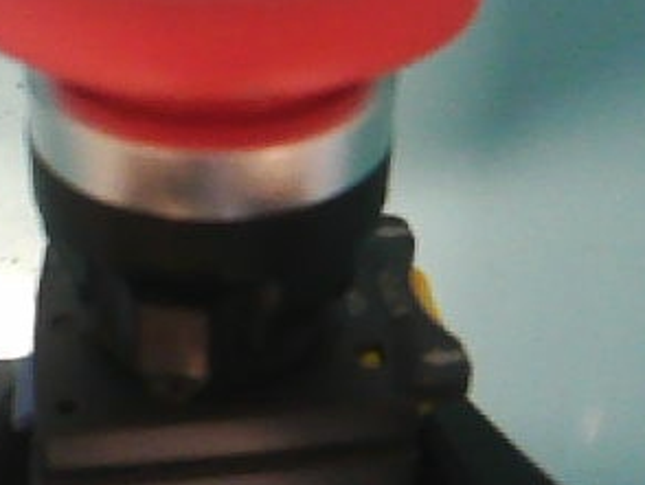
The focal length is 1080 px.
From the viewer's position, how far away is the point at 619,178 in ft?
0.602

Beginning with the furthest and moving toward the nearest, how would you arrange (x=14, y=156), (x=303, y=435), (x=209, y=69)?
(x=14, y=156) → (x=303, y=435) → (x=209, y=69)

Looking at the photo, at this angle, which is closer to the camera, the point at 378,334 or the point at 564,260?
the point at 378,334

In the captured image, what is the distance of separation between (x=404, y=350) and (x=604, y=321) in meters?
0.102

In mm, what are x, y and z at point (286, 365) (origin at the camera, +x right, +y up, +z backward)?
(-3, -10, -90)

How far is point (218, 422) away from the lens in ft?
0.285

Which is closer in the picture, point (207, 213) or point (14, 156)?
point (207, 213)

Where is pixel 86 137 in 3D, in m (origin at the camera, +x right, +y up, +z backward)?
(-0.016, 0.007, -0.074)

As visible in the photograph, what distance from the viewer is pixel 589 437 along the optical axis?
7.75 inches

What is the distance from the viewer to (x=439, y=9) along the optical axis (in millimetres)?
75

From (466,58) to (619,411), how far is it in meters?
0.068

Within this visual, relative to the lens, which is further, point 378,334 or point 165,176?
point 378,334

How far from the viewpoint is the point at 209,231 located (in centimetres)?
7.6

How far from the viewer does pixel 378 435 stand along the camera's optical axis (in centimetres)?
9.2

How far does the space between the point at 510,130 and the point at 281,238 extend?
10.8cm

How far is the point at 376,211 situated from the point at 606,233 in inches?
4.27

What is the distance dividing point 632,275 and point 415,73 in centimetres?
5.1

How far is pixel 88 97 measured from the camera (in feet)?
0.239

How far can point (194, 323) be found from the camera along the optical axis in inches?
3.23

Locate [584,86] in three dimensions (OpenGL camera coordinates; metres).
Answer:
(0.042, 0.025, -0.178)

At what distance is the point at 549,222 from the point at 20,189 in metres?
0.087

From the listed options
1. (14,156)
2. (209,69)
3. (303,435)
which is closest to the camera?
(209,69)

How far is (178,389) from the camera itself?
3.39 inches
